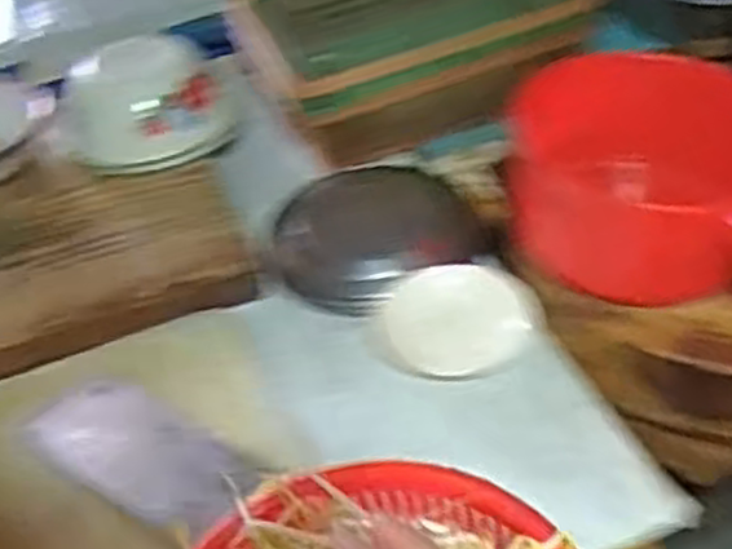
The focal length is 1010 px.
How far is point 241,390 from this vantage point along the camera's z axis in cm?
76.6

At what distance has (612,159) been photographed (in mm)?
821

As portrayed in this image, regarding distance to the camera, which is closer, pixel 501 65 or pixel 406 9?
pixel 501 65

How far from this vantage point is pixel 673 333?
0.697m

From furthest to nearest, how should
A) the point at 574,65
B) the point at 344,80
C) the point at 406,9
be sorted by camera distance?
the point at 406,9 > the point at 344,80 > the point at 574,65

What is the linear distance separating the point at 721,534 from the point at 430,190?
40.9 centimetres

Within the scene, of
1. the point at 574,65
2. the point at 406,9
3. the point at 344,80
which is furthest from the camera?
the point at 406,9

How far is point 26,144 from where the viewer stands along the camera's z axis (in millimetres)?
952

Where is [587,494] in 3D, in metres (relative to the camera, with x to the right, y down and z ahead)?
(0.140, 0.139, 0.642)

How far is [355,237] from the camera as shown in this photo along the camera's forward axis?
888 millimetres

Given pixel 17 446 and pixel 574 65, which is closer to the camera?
pixel 17 446

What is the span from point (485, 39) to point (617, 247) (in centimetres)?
28.9

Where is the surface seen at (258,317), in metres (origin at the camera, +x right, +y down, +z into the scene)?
(-0.085, 0.033, 0.797)

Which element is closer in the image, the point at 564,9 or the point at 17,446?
the point at 17,446

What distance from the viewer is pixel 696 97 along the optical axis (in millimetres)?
773

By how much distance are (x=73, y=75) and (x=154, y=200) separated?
0.185m

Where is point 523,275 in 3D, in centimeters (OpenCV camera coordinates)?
(11.3, 0.1, 72.8)

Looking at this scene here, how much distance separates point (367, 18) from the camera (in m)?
1.043

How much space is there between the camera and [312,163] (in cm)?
94.1

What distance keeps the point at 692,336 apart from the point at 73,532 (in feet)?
1.400

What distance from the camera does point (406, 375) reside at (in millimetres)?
730

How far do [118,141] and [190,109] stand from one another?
7.7 centimetres

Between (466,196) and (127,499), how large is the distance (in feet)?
1.267
